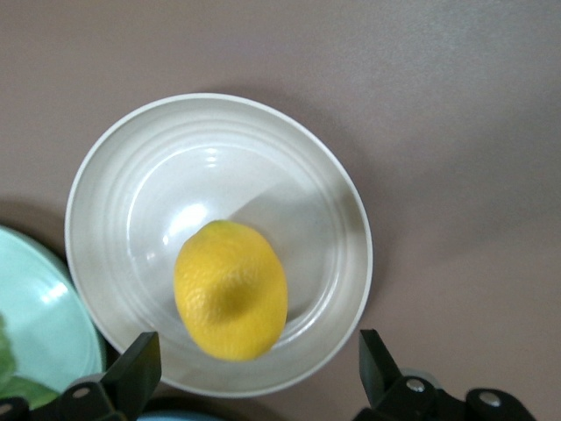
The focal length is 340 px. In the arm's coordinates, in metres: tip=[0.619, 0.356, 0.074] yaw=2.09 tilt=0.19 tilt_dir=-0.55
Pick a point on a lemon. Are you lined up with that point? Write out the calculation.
Lemon: pixel (230, 291)
Where the gripper would land: (265, 321)
Error right in the image ≈ -0.016 m
Error up in the image ≈ 0.018 m
Image right, in the arm's axes = (cos(yaw), sin(yaw)) = (cos(2.09), sin(2.09)) = (-0.496, 0.868)
Image up, in the arm's axes = (-sin(yaw), cos(yaw)) = (-0.868, -0.496)
Move = error right × image right + error up × image up = -0.016 × (-0.496, 0.868) + 0.018 × (-0.868, -0.496) = (-0.008, -0.023) m
Target = tip + move = (0.619, 0.356) + (-0.008, -0.023) = (0.611, 0.333) m
Length of the move = √((-0.008)² + (-0.023)²) = 0.024 m
Lined up (within 0.02 m)? 0.024 ≥ 0.02, so no
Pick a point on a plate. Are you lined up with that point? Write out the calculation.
Plate: pixel (191, 160)
Where the gripper would land: (265, 321)
Error right in the image ≈ -0.056 m
Error up in the image ≈ 0.081 m
Image right, in the arm's axes = (cos(yaw), sin(yaw)) = (cos(2.09), sin(2.09)) = (-0.496, 0.868)
Image up, in the arm's axes = (-sin(yaw), cos(yaw)) = (-0.868, -0.496)
Move = error right × image right + error up × image up = -0.056 × (-0.496, 0.868) + 0.081 × (-0.868, -0.496) = (-0.043, -0.089) m
Target = tip + move = (0.619, 0.356) + (-0.043, -0.089) = (0.576, 0.267) m
Length of the move = √((-0.043)² + (-0.089)²) = 0.099 m
Lined up (within 0.02 m)? 0.099 ≥ 0.02, so no
